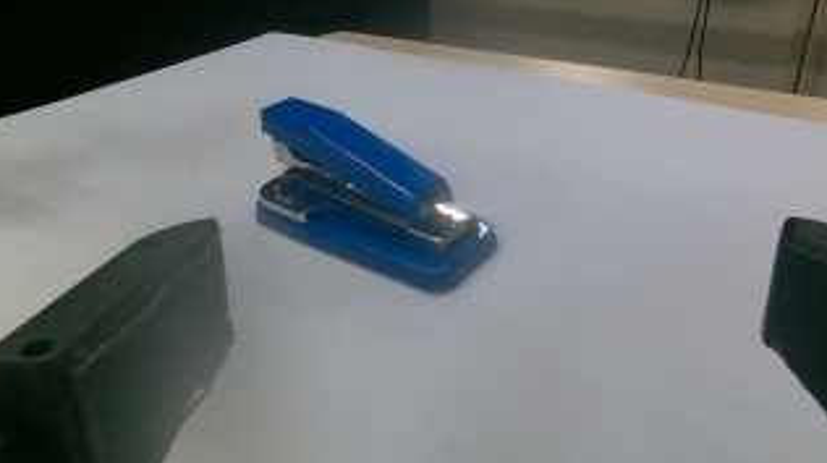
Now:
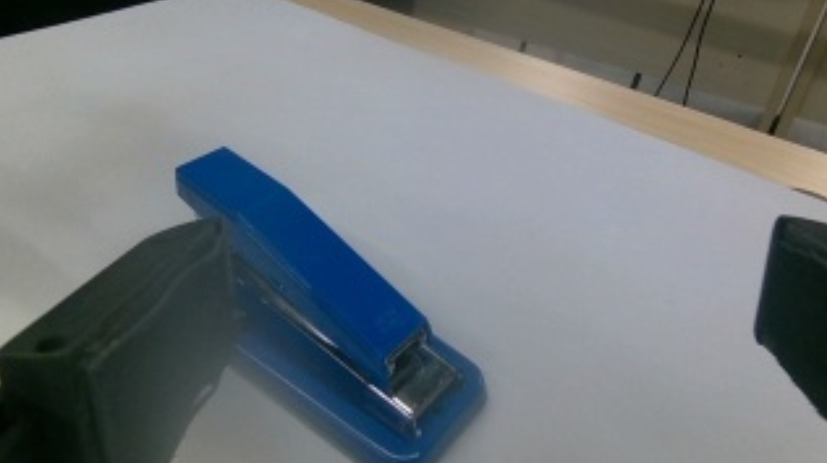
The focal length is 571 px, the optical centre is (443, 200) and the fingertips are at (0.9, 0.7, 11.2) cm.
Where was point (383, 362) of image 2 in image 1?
[416, 203]
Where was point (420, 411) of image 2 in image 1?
[447, 241]
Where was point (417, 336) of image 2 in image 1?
[440, 192]
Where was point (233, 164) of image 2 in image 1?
[300, 104]
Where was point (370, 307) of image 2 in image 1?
[404, 172]
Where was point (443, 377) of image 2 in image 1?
[465, 223]
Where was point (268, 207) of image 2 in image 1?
[328, 121]
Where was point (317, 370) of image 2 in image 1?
[371, 231]
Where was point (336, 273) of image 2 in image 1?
[379, 155]
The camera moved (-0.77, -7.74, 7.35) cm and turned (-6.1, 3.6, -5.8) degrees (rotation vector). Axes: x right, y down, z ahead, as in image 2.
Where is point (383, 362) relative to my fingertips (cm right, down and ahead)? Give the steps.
Match in image 1: (416, 203)
Lens distortion: small
Corrected for the turn = (416, 203) rotated by (6.1, -3.6, 5.8) degrees = (383, 137)
Parallax in y = 137 - 362 = -225 px
Pixels from centre = 137 - 200 = -63 px
Depth = (focal length * move down - pixels from centre * move ahead) / parallax = (571 * (-7.74) - (-63) * 7.35) / (-225) = (-4419.54 - (-463.05)) / (-225) = -3956.49 / (-225) = 17.6 cm
Right of the camera = (x - centre x) * depth / focal length = (383 - 443) * 17.6 / 571 = -1.8 cm
Down from the camera = (y - centre y) * depth / focal length = (362 - 200) * 17.6 / 571 = 5.0 cm
From the fingertips = (right, down, depth) - fingertips = (-1.8, 5.0, 17.6) - (0.9, 0.7, 11.2) = (-2.7, 4.3, 6.4) cm
Is that point where the fingertips would close? no
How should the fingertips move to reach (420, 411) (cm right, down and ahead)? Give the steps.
Match in image 1: (447, 241)
Lens distortion: small
Corrected for the turn = (447, 241) rotated by (6.1, -3.6, 5.8) degrees = (410, 179)
Parallax in y = 179 - 411 = -232 px
Pixels from centre = 179 - 200 = -21 px
Depth = (focal length * move down - pixels from centre * move ahead) / parallax = (571 * (-7.74) - (-21) * 7.35) / (-232) = (-4419.54 - (-154.35)) / (-232) = -4265.19 / (-232) = 18.4 cm
Right of the camera = (x - centre x) * depth / focal length = (420 - 443) * 18.4 / 571 = -0.7 cm
Down from the camera = (y - centre y) * depth / focal length = (411 - 200) * 18.4 / 571 = 6.8 cm
From the fingertips = (right, down, depth) - fingertips = (-0.7, 6.8, 18.4) - (0.9, 0.7, 11.2) = (-1.6, 6.1, 7.2) cm
Is that point where the fingertips would close? no
